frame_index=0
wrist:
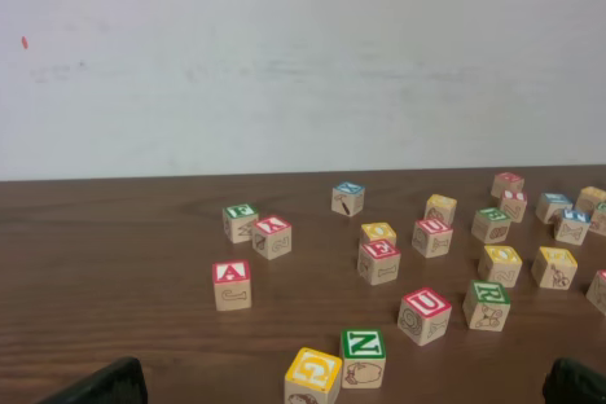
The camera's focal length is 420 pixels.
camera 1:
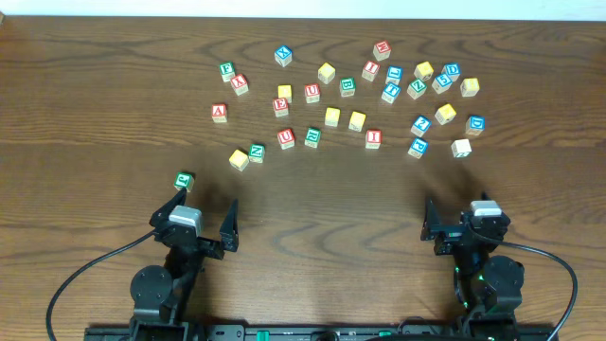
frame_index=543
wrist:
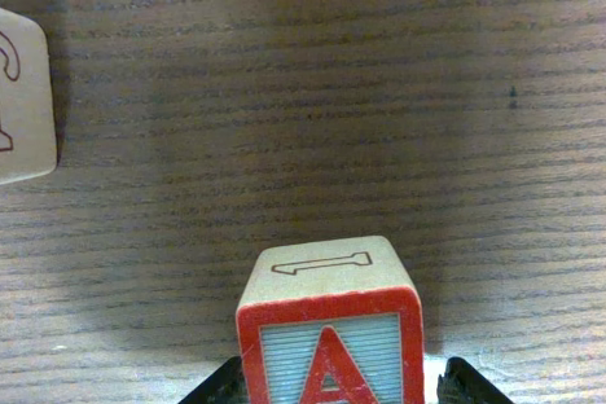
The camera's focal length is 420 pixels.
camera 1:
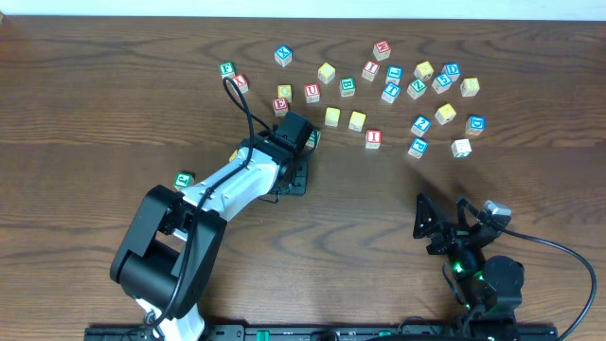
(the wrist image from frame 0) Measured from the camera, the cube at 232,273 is 35cm away.
